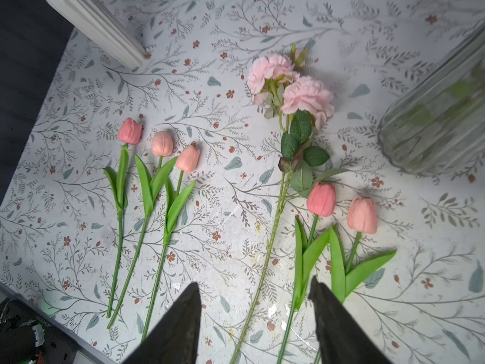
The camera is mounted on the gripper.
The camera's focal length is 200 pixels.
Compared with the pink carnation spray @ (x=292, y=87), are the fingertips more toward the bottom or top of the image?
bottom
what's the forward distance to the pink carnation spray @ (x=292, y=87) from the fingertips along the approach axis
around 246 mm
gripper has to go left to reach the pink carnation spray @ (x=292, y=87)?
no
